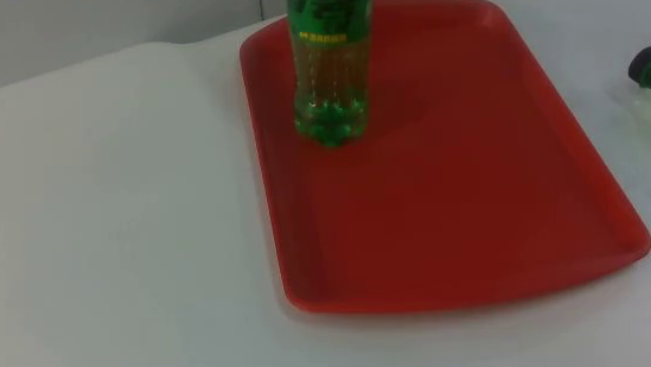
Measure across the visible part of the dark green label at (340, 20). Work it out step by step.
Real span ~ 5.9 cm
Edge pixels: (289, 20), (370, 20)
Apparent span = 370 - 289 = 81 px
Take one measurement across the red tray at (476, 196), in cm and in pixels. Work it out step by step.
Real span ~ 25.8 cm
Edge pixels: (264, 181), (577, 123)
Apparent span = sqrt((577 - 264)**2 + (181 - 123)**2) = 318 px
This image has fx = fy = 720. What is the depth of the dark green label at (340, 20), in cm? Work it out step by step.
Distance = focal length * real span / apparent span = 720 * 5.9 / 81 = 52.4 cm
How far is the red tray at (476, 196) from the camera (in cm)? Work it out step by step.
Distance = focal length * real span / apparent span = 720 * 25.8 / 318 = 58.4 cm
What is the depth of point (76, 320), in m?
0.514
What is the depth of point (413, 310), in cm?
47.9
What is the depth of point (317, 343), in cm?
48.5
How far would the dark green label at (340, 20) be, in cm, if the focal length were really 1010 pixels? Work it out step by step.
Distance = focal length * real span / apparent span = 1010 * 5.9 / 81 = 73.6 cm
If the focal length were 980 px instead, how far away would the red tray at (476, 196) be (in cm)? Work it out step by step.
Distance = focal length * real span / apparent span = 980 * 25.8 / 318 = 79.5 cm
